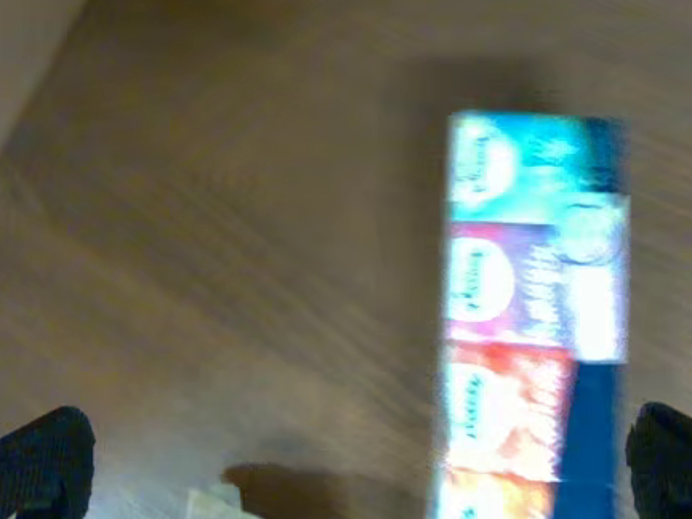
**Question:** Tell me if the point at (375, 100) is beyond 14 cm from the camera.
**Answer:** Yep

**Question:** Give an estimate of the distance between the point at (223, 414) and the point at (149, 268).
**Answer:** 9.6 cm

**Question:** Along the viewing direction, how far away is the point at (689, 39)?
**Answer:** 28.3 cm

**Question:** I need to know if the point at (173, 308) is closer than 63 cm to the camera.
**Answer:** Yep

**Question:** What's the z-distance of the point at (277, 241) from the camera?
**Answer:** 30.5 cm

**Question:** Tell me if the point at (149, 268) is nearer to the camera than 22 cm.
**Answer:** Nope

**Question:** Calculate the distance from the point at (104, 505) to the point at (375, 100).
**Answer:** 27.8 cm

**Question:** How far is the point at (104, 505) from me, looking through this camera?
**Answer:** 29.9 cm

